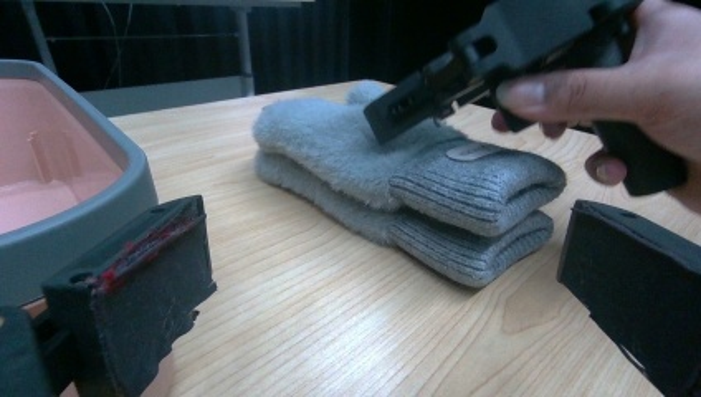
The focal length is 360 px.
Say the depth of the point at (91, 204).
The estimated depth of the point at (91, 204) from the camera is 89 mm.

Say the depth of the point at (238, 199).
The estimated depth of the point at (238, 199) from the camera is 270 mm.

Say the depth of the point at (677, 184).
The estimated depth of the point at (677, 184) from the camera is 169 mm.

